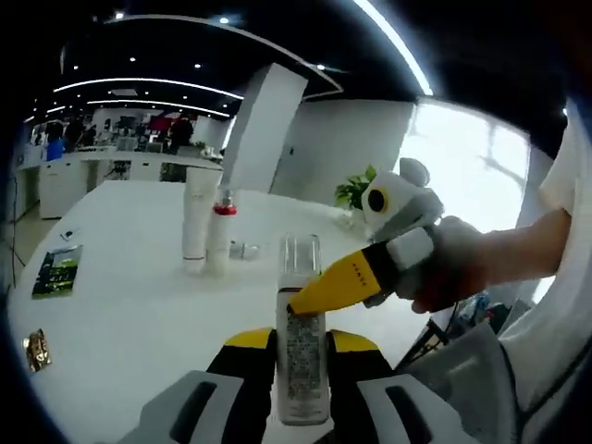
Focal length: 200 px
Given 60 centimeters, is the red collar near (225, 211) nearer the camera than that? yes
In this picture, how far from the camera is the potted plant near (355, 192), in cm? 102.1 centimeters
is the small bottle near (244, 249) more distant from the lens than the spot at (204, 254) yes
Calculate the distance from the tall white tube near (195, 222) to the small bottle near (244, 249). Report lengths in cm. 15.8 centimeters
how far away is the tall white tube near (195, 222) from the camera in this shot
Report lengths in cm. 27.9 centimeters
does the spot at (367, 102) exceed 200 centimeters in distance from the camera yes
